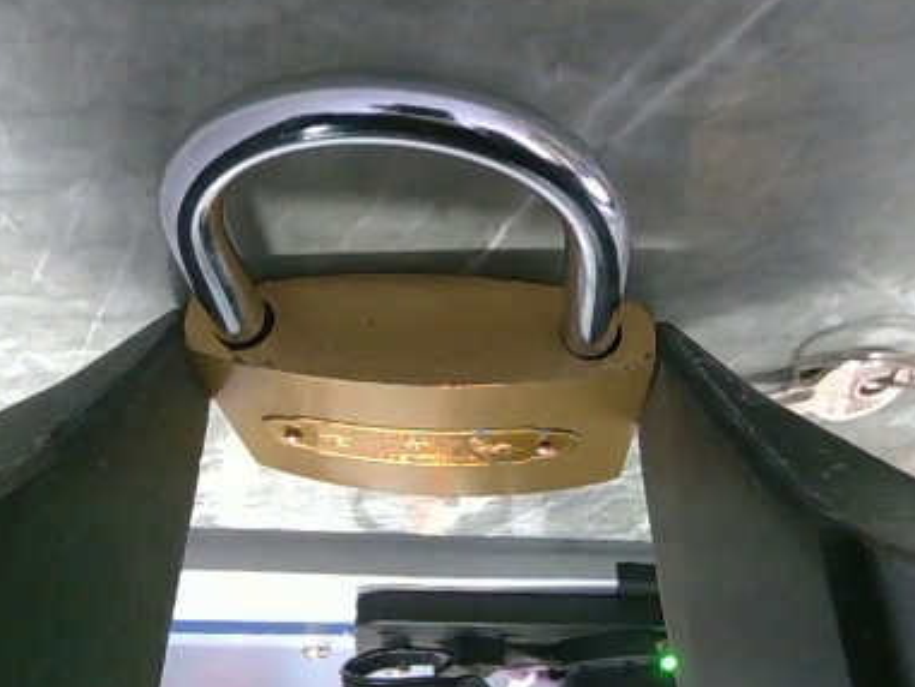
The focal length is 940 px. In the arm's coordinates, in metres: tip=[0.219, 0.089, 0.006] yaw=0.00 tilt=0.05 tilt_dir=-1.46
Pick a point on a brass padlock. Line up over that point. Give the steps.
Brass padlock: pixel (416, 414)
Where the gripper would land: (432, 333)
Offset right in the picture ≈ -0.001 m
Offset up in the picture ≈ 0.008 m (as if seen from straight overhead; perspective puts the point's pixel below the landing spot)
Picture right, in the arm's axes = (cos(yaw), sin(yaw)) = (cos(0.00), sin(0.00)) = (1.000, 0.000)
Picture up, in the arm's axes = (-sin(yaw), cos(yaw)) = (0.000, 1.000)
Move = offset right · picture right + offset up · picture up = -0.001 · (1.000, 0.000) + 0.008 · (0.000, 1.000) = (-0.001, 0.008) m
New position = tip + move = (0.219, 0.089) + (-0.001, 0.008) = (0.218, 0.097) m
Distance to move = √((-0.001)² + 0.008²) = 0.008 m
Lined up to begin with (within 0.02 m)? 0.008 < 0.02, so yes
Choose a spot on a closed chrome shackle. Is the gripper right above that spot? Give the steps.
Closed chrome shackle: pixel (397, 121)
Where the gripper would land: (432, 333)
Offset right in the picture ≈ -0.002 m
Offset up in the picture ≈ 0.054 m
Picture right, in the arm's axes = (cos(yaw), sin(yaw)) = (cos(0.00), sin(0.00)) = (1.000, 0.000)
Picture up, in the arm's axes = (-sin(yaw), cos(yaw)) = (0.000, 1.000)
Move = offset right · picture right + offset up · picture up = -0.002 · (1.000, 0.000) + 0.054 · (0.000, 1.000) = (-0.002, 0.054) m
New position = tip + move = (0.219, 0.089) + (-0.002, 0.054) = (0.217, 0.143) m
Distance to move = √((-0.002)² + 0.054²) = 0.054 m
Lined up (within 0.02 m)? 0.054 ≥ 0.02, so no
